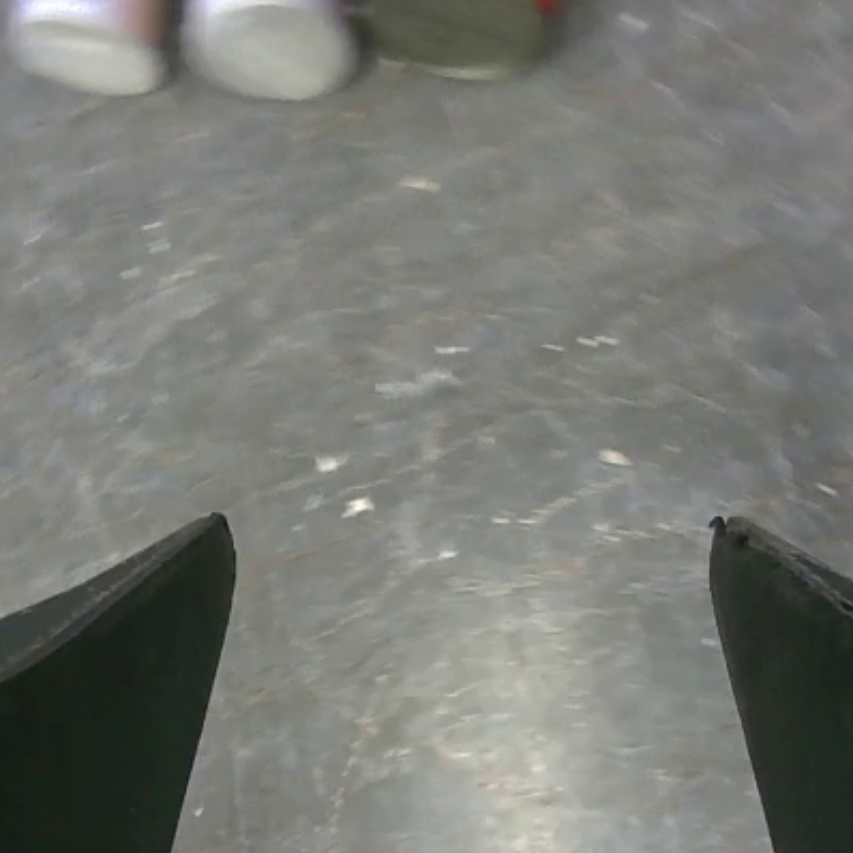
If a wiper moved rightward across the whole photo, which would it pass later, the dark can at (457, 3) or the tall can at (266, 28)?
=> the dark can
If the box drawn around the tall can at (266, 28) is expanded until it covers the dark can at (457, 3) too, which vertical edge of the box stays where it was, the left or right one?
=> left
